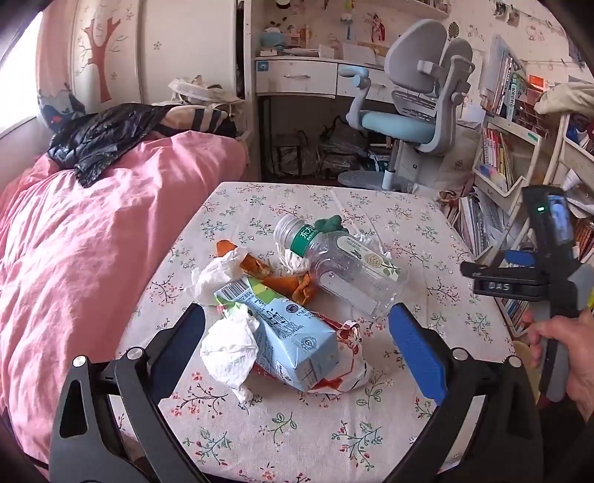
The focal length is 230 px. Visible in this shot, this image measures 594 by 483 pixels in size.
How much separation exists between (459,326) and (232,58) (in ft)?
4.198

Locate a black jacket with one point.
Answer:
(100, 141)

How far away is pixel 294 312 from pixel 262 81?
46.05 inches

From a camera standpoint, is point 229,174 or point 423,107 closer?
point 229,174

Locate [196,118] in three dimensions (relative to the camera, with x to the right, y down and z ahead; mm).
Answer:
(-330, -413, 637)

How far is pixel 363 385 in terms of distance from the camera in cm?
18.3

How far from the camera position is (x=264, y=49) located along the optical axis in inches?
34.09

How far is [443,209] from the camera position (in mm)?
906

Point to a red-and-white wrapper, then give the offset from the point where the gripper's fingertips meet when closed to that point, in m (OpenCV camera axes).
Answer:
[349,364], offset (0.046, 0.068, 0.038)

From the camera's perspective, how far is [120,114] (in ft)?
1.999

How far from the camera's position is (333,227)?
0.287m

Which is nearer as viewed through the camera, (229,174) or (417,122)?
(229,174)

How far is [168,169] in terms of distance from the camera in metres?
0.452

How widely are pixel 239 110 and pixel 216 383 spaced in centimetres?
109.4

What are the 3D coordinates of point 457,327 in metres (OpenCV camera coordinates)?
(0.204, 0.109, 0.221)

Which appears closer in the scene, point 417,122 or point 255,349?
point 255,349

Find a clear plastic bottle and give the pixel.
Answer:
(345, 268)

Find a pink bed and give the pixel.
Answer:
(93, 260)

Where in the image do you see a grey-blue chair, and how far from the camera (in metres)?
(408, 123), 0.647 metres

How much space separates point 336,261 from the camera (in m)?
0.231

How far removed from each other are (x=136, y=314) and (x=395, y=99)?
895 millimetres

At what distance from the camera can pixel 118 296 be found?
227mm

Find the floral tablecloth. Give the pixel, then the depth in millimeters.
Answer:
(297, 427), 151 millimeters
